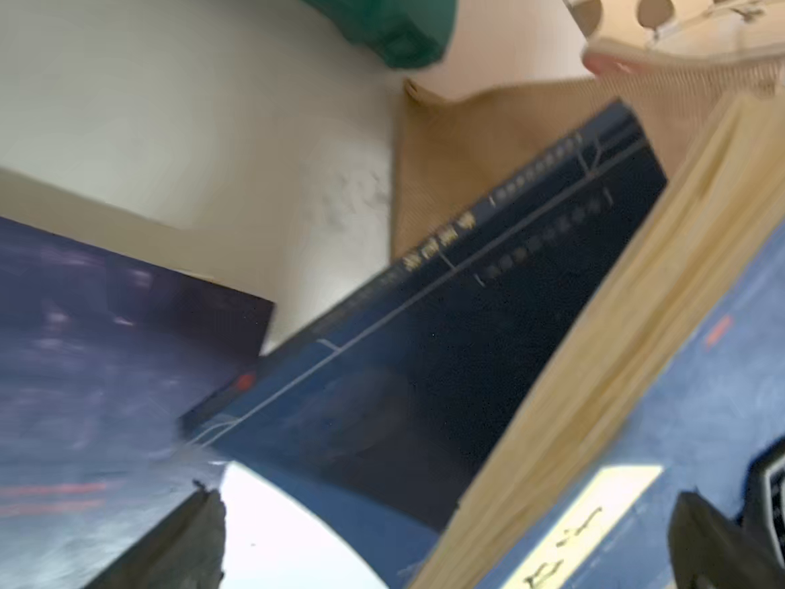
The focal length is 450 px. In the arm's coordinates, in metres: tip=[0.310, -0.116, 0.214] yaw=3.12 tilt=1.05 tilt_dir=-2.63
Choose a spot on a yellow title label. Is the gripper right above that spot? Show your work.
Yellow title label: pixel (617, 485)
Where the gripper would land: (116, 388)
Gap right in the picture ~ 0.043 m
Gap up in the picture ~ -0.004 m
Picture right, in the arm's axes = (cos(yaw), sin(yaw)) = (cos(3.12), sin(3.12)) = (-1.000, 0.022)
Picture up, in the arm's axes = (-sin(yaw), cos(yaw)) = (-0.022, -1.000)
Move = gap right * picture right + gap up * picture up = 0.043 * (-1.000, 0.022) + (-0.004) * (-0.022, -1.000) = (-0.043, 0.005) m
New position = tip + move = (0.310, -0.116) + (-0.043, 0.005) = (0.267, -0.111) m
Distance to move = sqrt((-0.043)**2 + 0.005**2) = 0.043 m
Lined up (within 0.02 m)? 0.043 >= 0.02, so no
